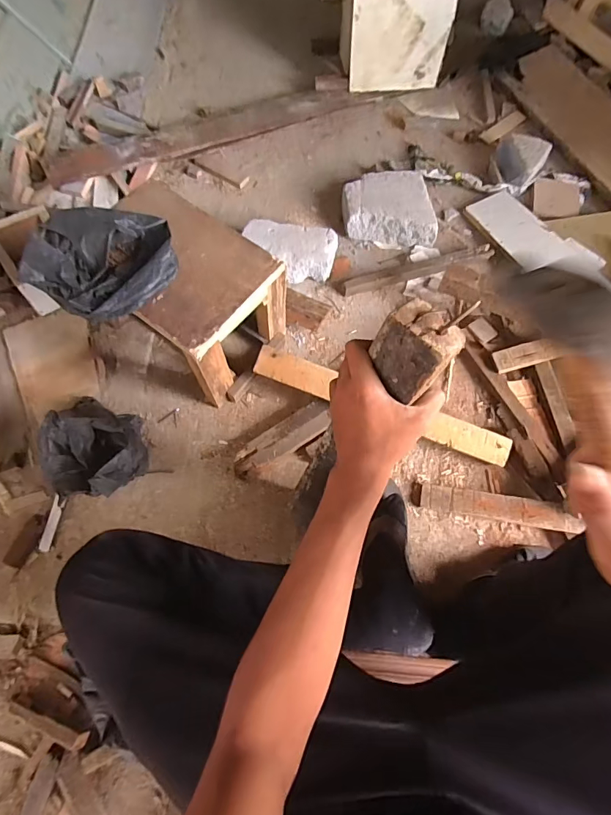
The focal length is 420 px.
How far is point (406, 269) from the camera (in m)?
0.939
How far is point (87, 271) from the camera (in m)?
0.597
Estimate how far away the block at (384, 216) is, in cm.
100.0
